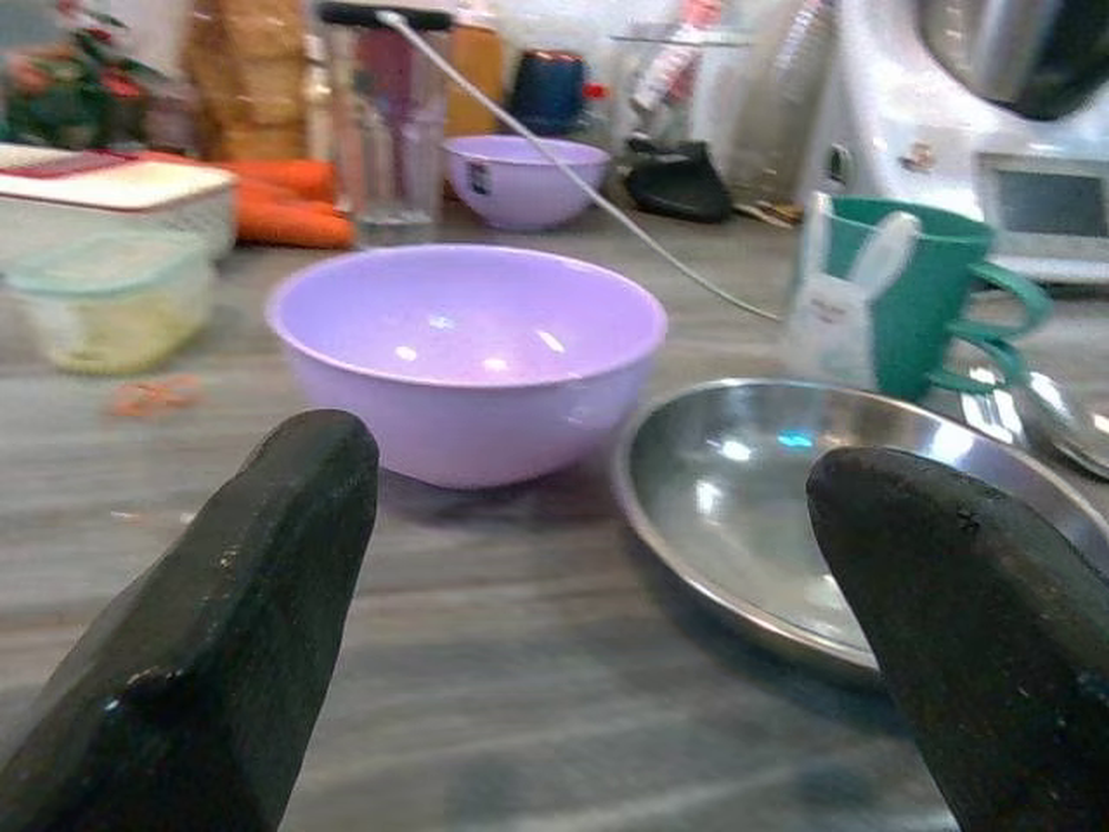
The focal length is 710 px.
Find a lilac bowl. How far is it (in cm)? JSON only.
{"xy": [463, 345], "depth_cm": 31.1}
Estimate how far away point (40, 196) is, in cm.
38.3
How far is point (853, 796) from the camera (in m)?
0.167
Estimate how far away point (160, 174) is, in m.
0.432
